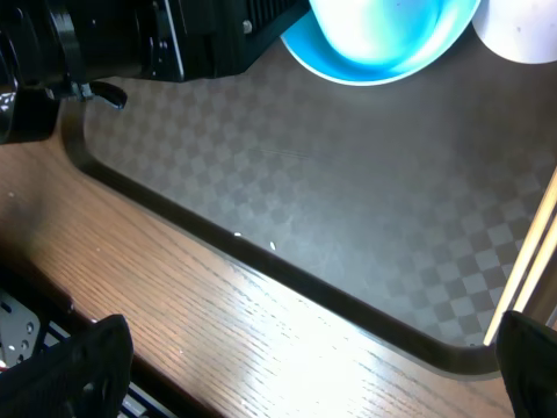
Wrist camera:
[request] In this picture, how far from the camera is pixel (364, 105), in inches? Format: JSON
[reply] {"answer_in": 9.9}
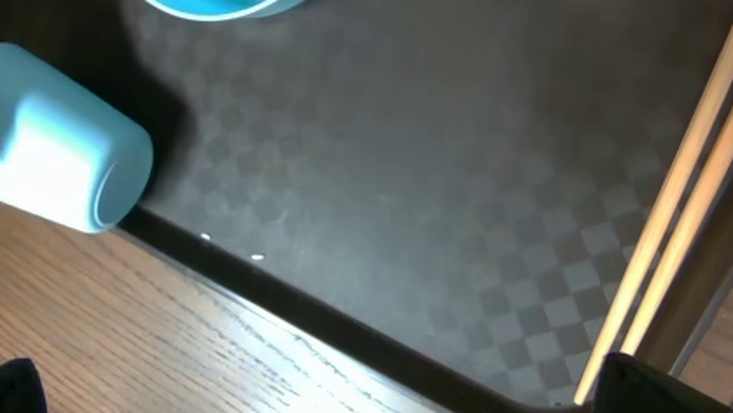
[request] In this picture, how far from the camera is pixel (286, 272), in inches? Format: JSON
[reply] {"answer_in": 11.0}
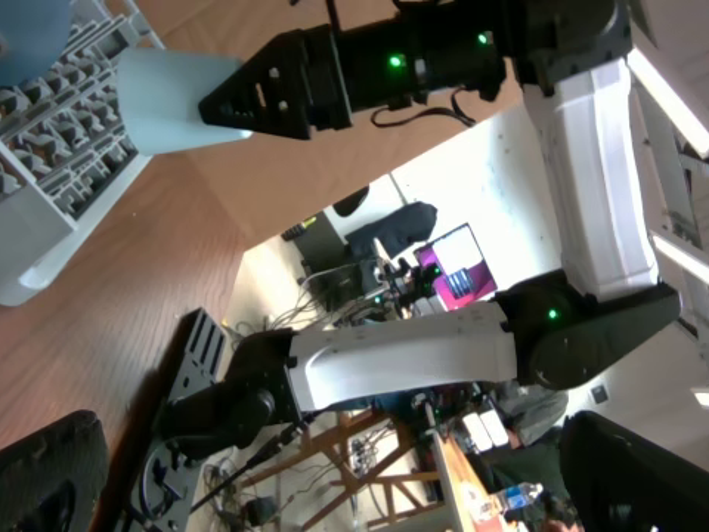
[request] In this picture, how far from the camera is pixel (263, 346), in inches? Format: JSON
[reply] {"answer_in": 17.7}
